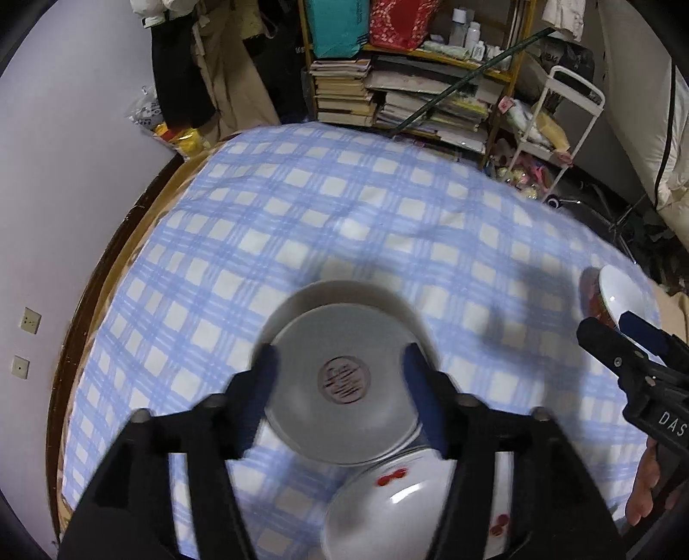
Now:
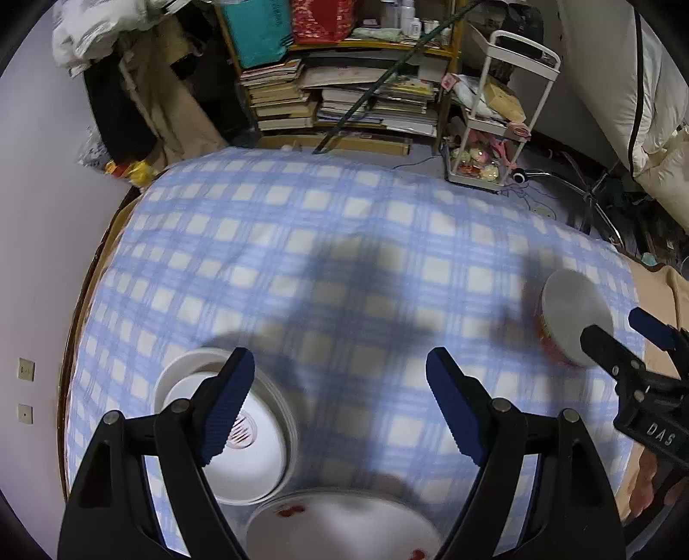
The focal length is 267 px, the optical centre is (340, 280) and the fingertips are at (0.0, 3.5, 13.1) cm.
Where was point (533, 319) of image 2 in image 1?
[589, 301]
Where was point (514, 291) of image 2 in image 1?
[575, 278]
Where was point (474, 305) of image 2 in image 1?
[549, 284]
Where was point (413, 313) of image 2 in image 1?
[506, 285]
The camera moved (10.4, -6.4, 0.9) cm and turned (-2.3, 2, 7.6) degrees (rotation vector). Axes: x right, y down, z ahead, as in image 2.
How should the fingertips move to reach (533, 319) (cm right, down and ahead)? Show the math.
Same point in image 1: (589, 301)
Lens distortion: too large to triangulate
Estimated depth ≈ 23.8 cm
Right of the camera ≈ 21.6 cm
Down from the camera ≈ 4.3 cm
From the fingertips = (right, down, depth) − fingertips = (21.6, 4.3, 23.8) − (0.0, 3.5, 13.1) = (21.6, 0.8, 10.7) cm
Between the fingers? no
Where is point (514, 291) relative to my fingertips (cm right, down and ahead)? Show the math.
Same point in image 1: (575, 278)
Lens distortion: too large to triangulate
Estimated depth ≈ 24.9 cm
Right of the camera ≈ 19.2 cm
Down from the camera ≈ 1.3 cm
From the fingertips = (right, down, depth) − fingertips = (19.2, 1.3, 24.9) − (0.0, 3.5, 13.1) = (19.2, -2.2, 11.8) cm
Between the fingers? no
